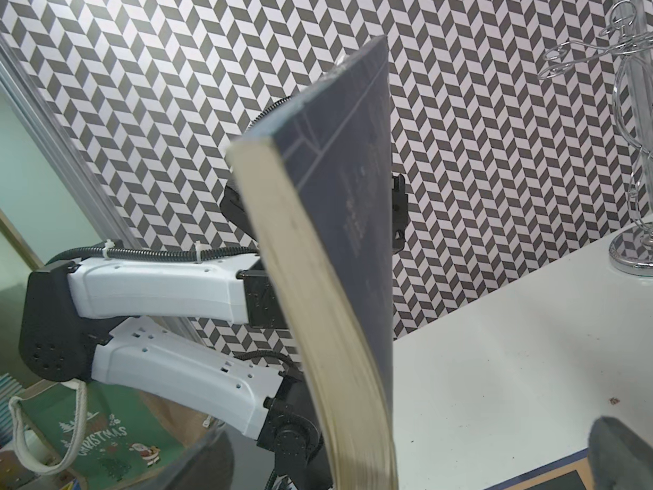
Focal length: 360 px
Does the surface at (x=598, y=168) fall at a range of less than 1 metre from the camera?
yes
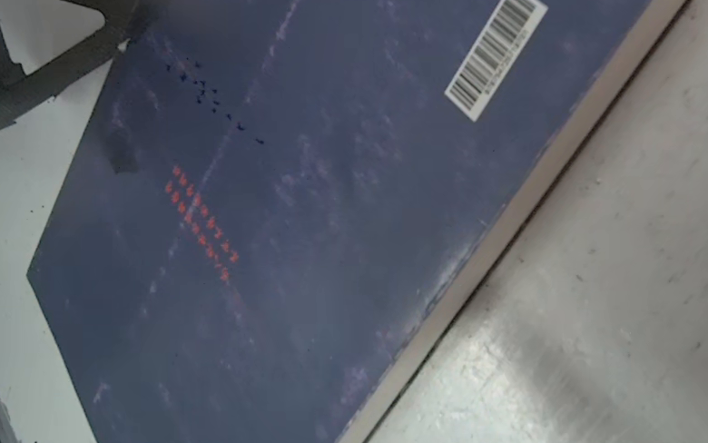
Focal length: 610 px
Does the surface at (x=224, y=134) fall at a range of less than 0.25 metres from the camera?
yes
